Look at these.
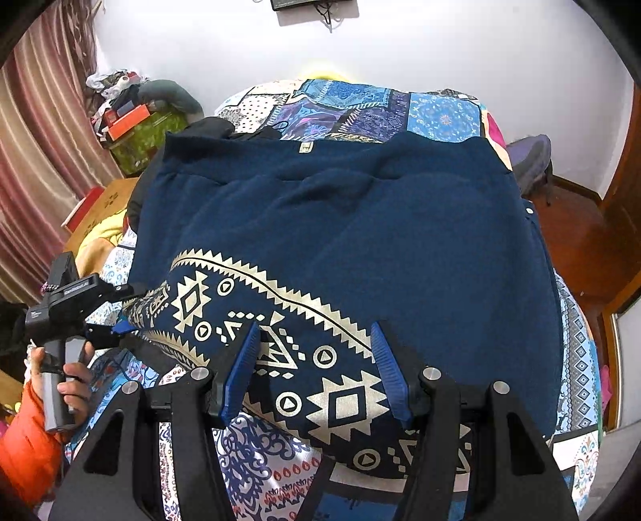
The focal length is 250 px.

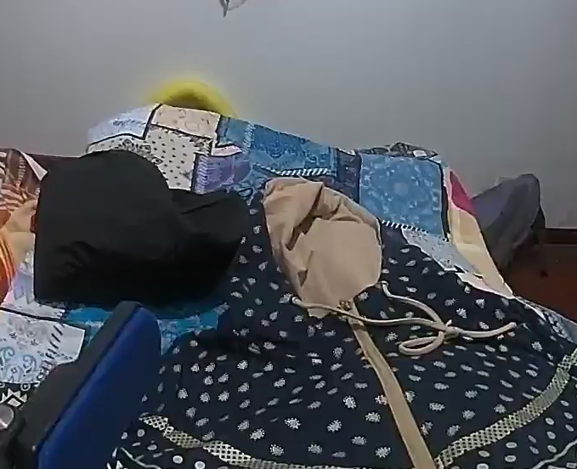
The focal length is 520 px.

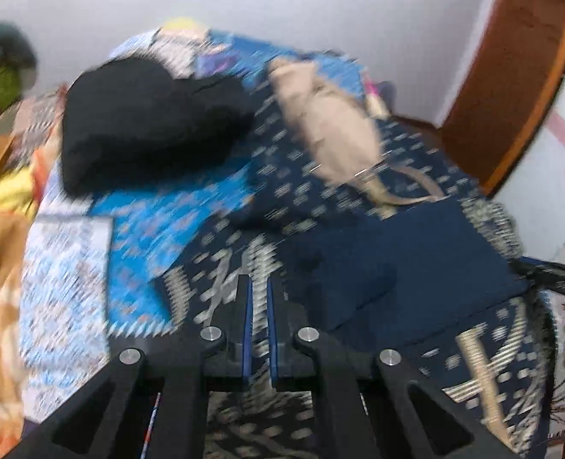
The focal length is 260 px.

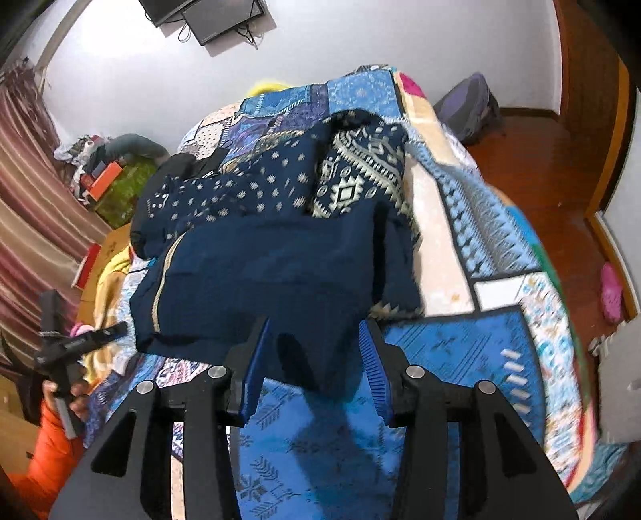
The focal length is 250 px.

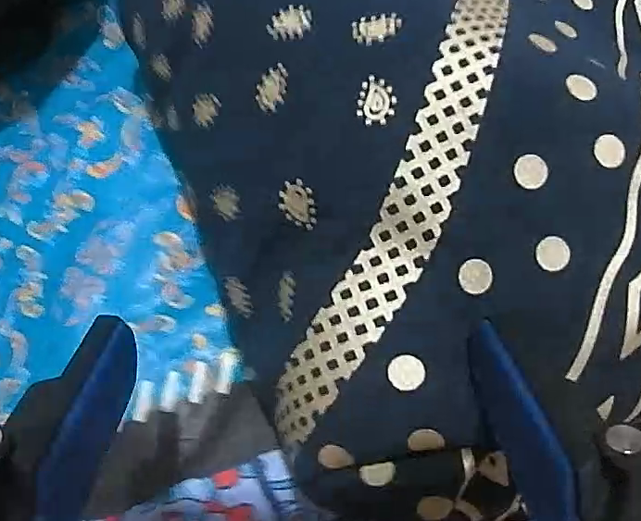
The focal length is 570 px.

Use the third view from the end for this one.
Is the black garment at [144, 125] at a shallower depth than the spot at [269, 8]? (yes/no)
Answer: yes
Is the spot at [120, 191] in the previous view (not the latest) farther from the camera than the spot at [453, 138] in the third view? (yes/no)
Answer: no
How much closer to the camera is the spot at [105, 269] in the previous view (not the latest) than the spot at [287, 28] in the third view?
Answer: 63.8 centimetres
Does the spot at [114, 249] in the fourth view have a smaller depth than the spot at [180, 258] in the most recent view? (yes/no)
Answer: no
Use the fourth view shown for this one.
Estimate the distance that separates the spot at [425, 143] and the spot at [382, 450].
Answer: approximately 54.1 centimetres
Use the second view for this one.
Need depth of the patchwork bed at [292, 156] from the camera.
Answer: approximately 103.0 centimetres
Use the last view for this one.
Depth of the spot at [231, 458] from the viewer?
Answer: approximately 15.9 centimetres
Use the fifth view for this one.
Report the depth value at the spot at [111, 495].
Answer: approximately 15.8 centimetres
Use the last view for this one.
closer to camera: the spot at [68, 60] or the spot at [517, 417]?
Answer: the spot at [517, 417]
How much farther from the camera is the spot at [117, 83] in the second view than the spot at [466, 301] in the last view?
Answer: 152.0 centimetres
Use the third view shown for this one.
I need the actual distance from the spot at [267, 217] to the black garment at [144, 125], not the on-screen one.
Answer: approximately 16.2 centimetres
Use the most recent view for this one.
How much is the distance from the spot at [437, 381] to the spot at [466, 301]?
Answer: approximately 1.8 centimetres
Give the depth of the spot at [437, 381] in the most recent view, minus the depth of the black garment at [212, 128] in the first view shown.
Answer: -28.8 centimetres
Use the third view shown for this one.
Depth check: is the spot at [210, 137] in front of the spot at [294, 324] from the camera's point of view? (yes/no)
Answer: no
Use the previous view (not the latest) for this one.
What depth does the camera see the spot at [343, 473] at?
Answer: approximately 10.5 centimetres
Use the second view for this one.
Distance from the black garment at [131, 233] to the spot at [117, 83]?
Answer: approximately 122.5 centimetres
